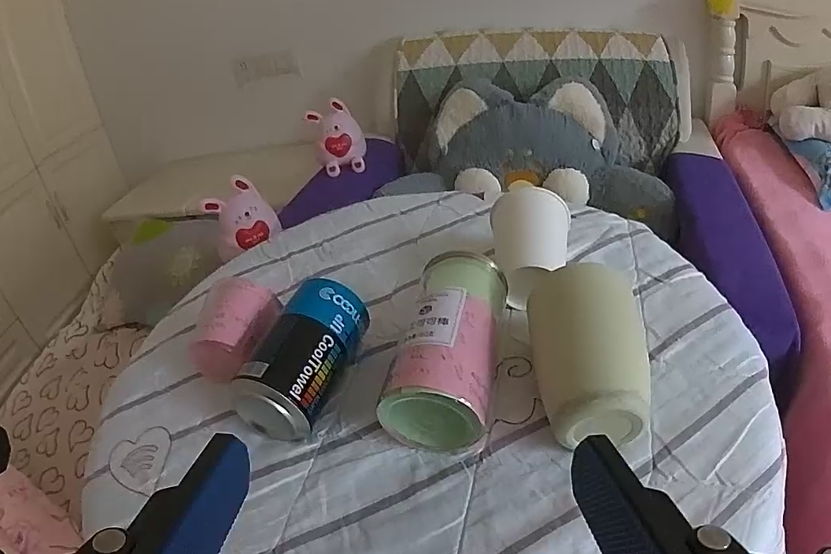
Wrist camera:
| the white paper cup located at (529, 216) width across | 60 mm |
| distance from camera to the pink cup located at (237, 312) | 372 mm |
